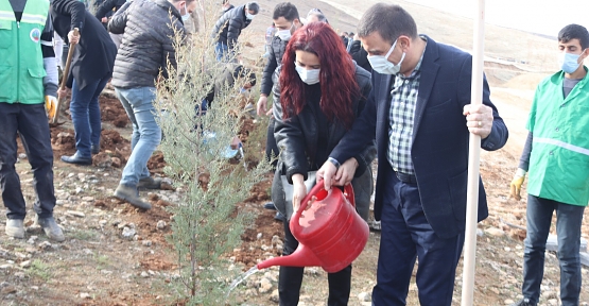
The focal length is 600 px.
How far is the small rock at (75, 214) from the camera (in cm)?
474.6
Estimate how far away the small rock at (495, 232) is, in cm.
627.0
